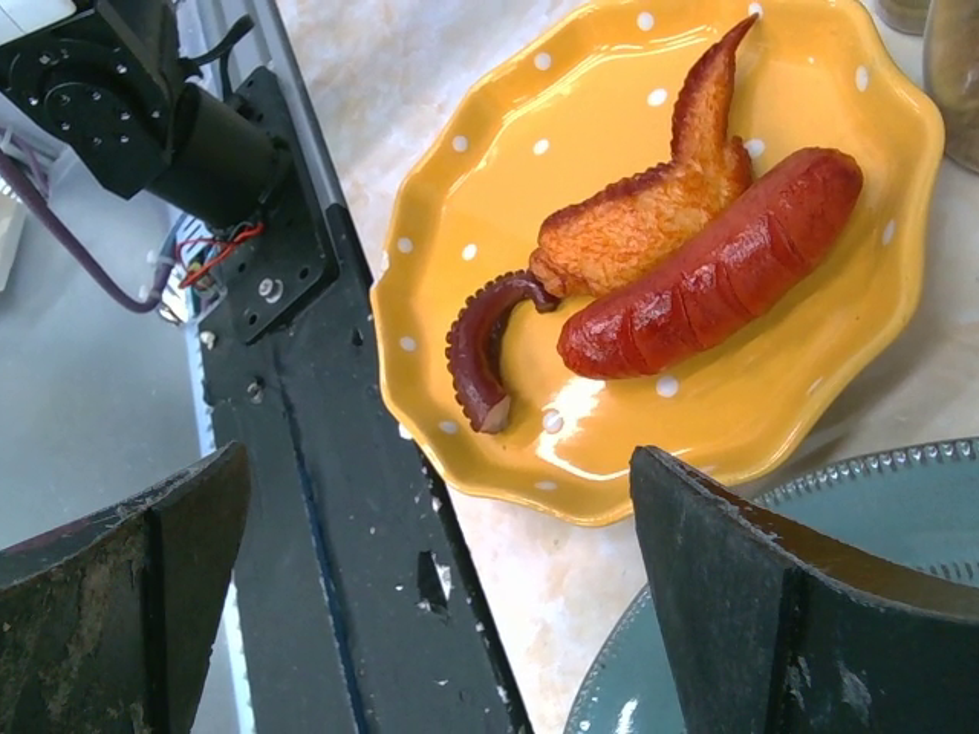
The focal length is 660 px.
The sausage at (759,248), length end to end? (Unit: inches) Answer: 3.6
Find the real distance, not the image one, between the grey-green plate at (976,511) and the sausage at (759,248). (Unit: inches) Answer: 3.1
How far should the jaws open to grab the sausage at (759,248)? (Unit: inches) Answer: 1.1
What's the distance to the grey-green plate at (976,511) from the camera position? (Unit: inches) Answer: 5.8
